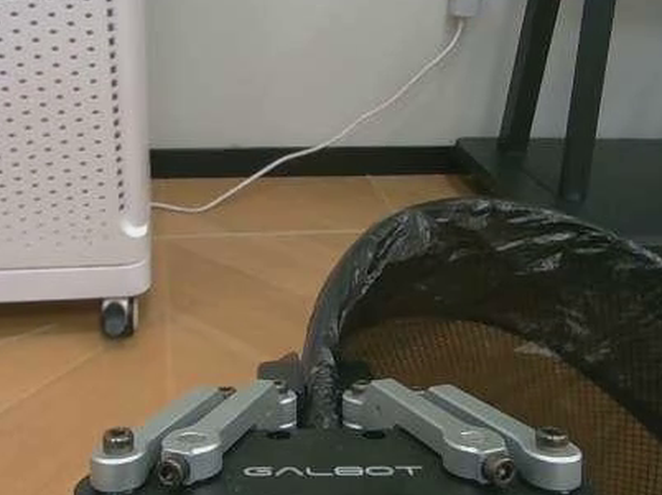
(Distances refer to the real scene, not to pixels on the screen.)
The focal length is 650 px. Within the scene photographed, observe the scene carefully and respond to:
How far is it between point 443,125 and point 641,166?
14.22 inches

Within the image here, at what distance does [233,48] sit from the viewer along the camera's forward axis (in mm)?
1122

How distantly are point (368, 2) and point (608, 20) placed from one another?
0.40m

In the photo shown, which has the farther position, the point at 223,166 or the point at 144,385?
the point at 223,166

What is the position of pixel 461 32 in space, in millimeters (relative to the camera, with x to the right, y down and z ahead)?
(241, -399, 1205)

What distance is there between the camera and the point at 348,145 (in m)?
1.27

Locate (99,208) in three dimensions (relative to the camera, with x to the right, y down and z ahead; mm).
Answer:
(-252, -43, 689)

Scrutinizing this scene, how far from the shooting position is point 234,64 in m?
1.14

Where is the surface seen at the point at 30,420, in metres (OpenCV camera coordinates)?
(-0.305, 0.176, 0.641)

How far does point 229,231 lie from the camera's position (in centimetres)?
104.3

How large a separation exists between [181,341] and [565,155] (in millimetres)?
647

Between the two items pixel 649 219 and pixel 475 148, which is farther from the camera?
pixel 475 148

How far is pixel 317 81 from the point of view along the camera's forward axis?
3.896 feet

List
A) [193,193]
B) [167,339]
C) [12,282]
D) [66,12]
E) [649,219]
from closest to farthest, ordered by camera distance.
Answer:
[66,12], [12,282], [167,339], [649,219], [193,193]

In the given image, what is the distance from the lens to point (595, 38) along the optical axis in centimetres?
96.4

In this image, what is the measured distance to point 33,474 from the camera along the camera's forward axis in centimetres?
58.3

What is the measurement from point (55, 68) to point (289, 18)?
59.2 cm

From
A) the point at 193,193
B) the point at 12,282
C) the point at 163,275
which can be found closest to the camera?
the point at 12,282

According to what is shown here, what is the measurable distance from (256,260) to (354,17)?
0.49 meters

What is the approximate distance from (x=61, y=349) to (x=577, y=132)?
0.79m

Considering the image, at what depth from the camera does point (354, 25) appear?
1.15m

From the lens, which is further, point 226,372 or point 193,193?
point 193,193

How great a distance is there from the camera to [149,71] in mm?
1106
